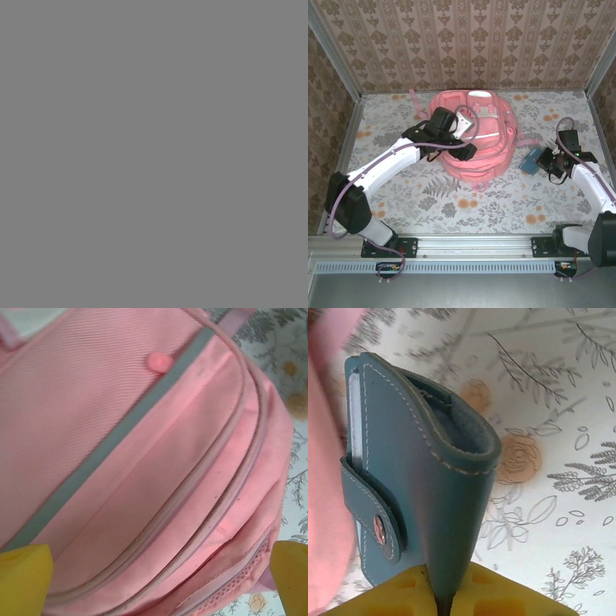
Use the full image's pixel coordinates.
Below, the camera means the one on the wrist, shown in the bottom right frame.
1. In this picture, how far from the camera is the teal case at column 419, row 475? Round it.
Around 7cm
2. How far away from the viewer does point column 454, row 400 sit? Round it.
Around 9cm
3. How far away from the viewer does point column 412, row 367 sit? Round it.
Around 19cm
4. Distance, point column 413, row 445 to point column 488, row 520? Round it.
Around 12cm
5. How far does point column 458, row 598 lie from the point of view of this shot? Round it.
Around 7cm
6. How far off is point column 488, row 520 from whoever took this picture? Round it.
Around 19cm
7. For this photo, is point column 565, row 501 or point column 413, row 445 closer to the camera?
Point column 413, row 445
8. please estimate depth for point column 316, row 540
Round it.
Around 20cm
